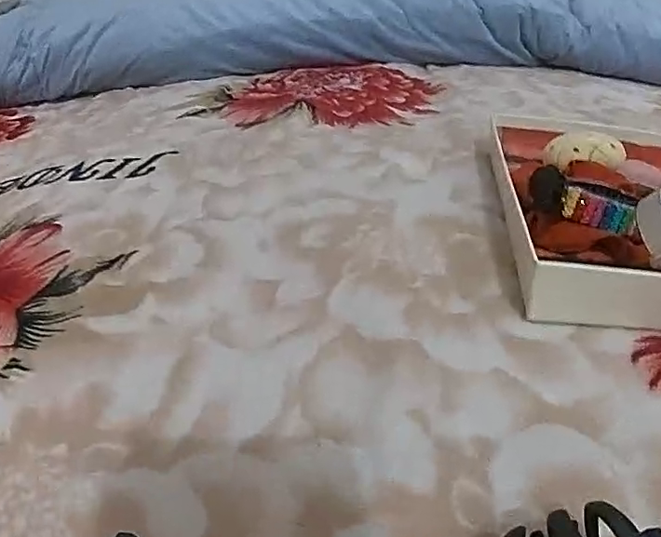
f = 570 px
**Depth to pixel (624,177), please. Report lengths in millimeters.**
348 millimeters or so.

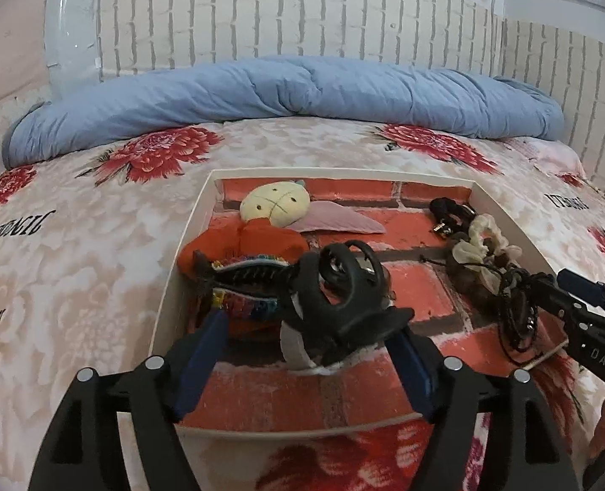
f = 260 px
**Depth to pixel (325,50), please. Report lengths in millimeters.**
785 millimeters or so.

